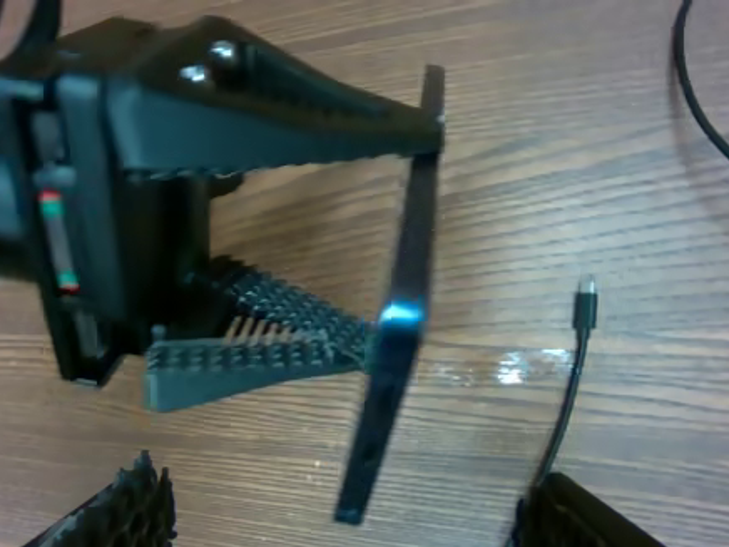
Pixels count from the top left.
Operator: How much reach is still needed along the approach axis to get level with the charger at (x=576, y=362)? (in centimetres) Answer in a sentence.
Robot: The gripper's remaining advance to be level with the charger at (x=576, y=362) is 19.3 centimetres.
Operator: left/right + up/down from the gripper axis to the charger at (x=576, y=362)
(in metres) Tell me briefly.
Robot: Move 0.121 metres to the right and 0.089 metres down.
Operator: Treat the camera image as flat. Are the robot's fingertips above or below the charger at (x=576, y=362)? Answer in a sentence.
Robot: In the camera image, the robot's fingertips are below the charger at (x=576, y=362).
